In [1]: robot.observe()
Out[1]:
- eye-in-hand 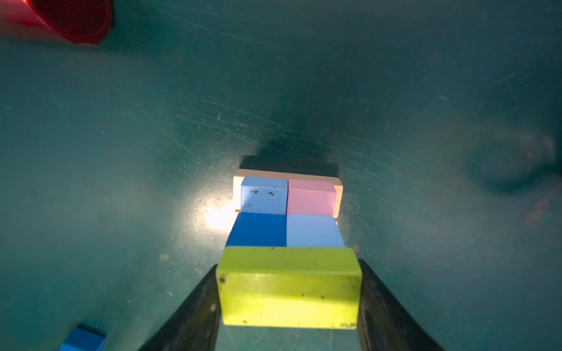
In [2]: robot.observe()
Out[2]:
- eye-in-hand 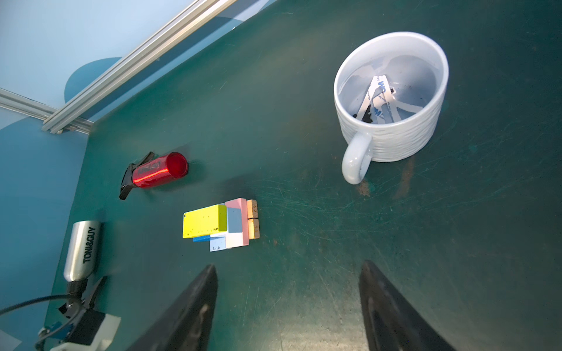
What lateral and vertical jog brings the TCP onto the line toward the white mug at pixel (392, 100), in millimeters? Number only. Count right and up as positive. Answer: (+136, +41)
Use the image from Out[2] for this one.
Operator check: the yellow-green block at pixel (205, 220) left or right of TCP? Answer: left
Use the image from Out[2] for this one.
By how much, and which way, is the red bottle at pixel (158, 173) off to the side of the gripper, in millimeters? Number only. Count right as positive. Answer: -223
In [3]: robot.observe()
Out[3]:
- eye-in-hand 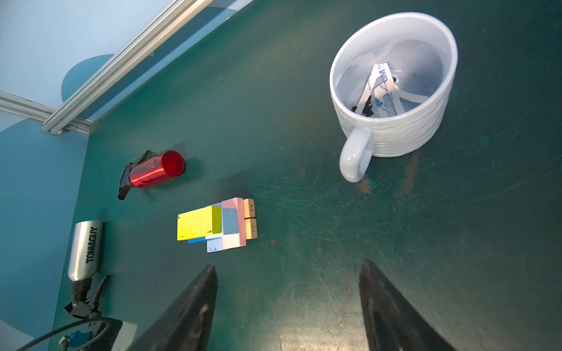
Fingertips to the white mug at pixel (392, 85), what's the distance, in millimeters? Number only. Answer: 218
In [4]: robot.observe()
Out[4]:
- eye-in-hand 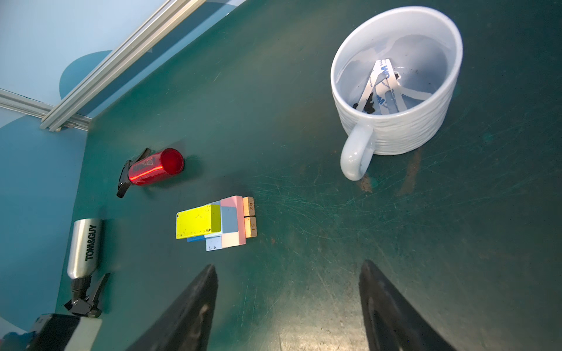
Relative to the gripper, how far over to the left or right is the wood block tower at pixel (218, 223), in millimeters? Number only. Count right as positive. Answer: -72
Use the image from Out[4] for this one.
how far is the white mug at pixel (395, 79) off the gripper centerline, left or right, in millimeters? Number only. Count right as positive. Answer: +126
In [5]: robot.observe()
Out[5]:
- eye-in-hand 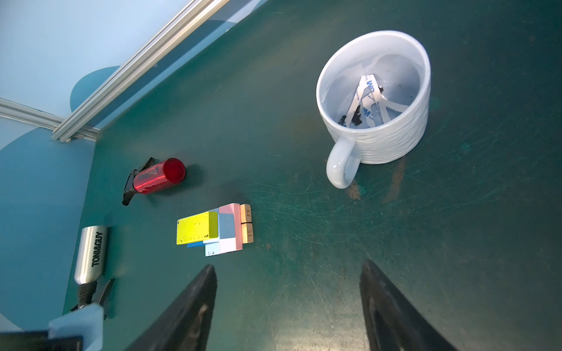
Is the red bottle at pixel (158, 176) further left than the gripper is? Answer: Yep.
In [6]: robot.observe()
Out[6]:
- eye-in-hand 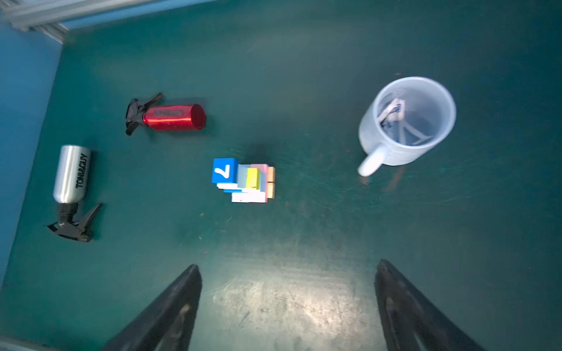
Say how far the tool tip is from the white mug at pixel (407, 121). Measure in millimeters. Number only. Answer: 319
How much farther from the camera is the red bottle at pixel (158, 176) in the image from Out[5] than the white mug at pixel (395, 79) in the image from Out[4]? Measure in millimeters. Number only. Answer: 151
